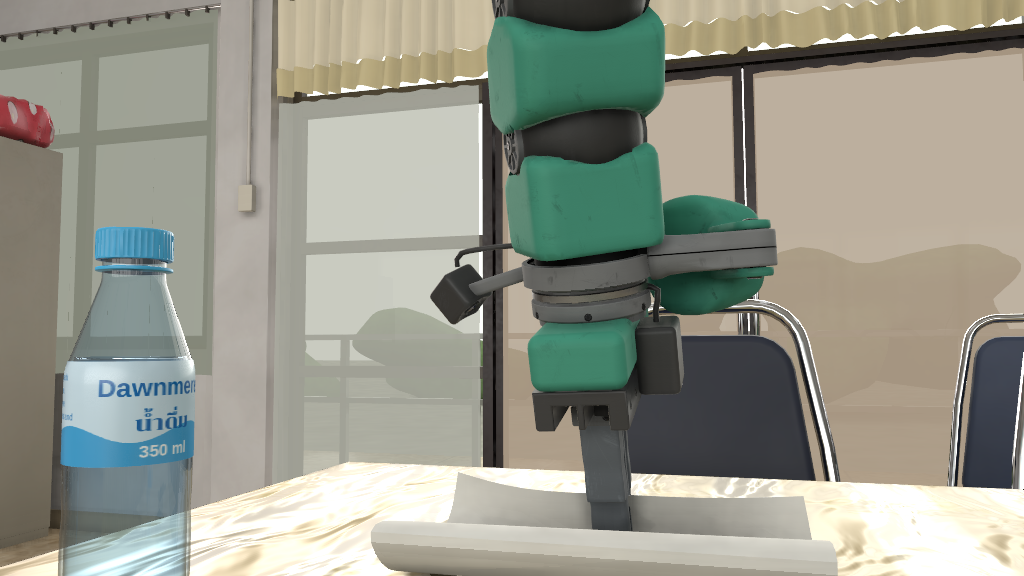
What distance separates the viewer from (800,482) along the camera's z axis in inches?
26.86

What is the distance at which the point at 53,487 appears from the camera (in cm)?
380.7

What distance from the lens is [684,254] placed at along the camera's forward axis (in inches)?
15.69

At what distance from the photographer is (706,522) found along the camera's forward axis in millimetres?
438

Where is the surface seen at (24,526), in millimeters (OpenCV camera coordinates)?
(-2161, 1057, 3521)

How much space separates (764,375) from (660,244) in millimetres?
806

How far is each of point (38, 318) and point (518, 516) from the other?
3817 mm

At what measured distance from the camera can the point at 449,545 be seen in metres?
0.373

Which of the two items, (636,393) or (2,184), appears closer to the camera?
(636,393)

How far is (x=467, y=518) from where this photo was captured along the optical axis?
0.482m

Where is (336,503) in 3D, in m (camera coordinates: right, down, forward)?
(-0.133, 0.163, 0.601)

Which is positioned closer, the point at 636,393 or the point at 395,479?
the point at 636,393

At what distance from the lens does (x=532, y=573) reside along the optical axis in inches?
14.71

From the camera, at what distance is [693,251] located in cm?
39.7

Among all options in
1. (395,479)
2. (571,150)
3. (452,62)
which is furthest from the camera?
(452,62)

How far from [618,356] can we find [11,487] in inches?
153.67

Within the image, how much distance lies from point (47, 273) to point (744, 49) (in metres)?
3.219

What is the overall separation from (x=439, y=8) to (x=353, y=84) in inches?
19.49

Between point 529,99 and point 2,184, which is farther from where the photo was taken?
point 2,184

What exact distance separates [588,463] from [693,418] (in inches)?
30.41

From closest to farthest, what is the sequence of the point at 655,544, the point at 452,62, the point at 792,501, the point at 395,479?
the point at 655,544
the point at 792,501
the point at 395,479
the point at 452,62

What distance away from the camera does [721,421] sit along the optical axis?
1.148 meters

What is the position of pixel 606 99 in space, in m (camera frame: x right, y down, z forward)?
(0.044, -0.089, 0.373)
